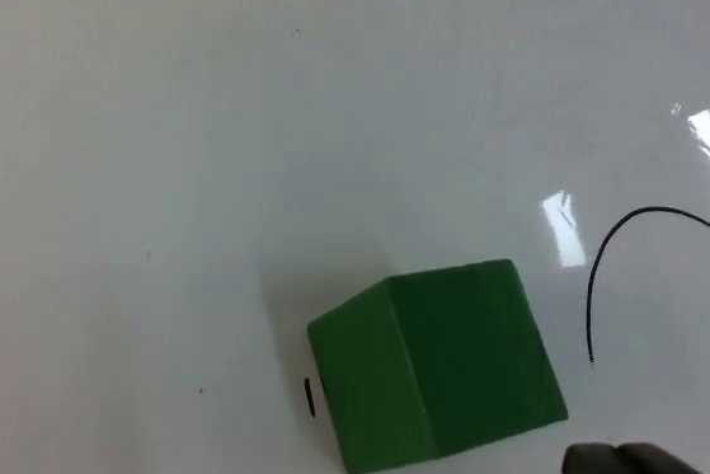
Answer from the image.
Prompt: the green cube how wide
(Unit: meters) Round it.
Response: 0.05 m

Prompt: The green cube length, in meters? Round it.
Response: 0.07 m

